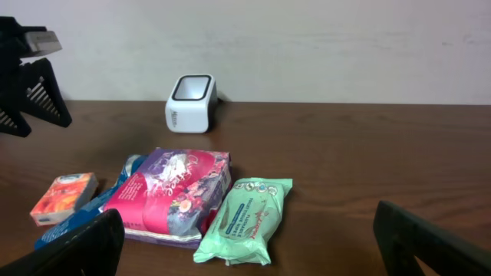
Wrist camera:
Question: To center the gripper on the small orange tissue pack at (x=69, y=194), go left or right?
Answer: left

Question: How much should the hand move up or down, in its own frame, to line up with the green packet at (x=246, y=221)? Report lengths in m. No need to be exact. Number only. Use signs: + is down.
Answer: 0.12

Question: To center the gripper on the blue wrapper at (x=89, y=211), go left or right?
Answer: left

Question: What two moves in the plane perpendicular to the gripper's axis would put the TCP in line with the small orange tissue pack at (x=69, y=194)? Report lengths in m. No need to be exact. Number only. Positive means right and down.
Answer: (-0.23, 0.13)

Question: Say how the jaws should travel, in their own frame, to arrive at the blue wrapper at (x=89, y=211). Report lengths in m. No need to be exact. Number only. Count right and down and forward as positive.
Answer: (-0.18, 0.13, 0.16)

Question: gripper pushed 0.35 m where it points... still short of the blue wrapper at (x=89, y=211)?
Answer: No.

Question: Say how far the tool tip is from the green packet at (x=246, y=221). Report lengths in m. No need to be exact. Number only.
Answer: 0.18

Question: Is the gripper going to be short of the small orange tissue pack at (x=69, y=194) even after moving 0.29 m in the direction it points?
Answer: No.

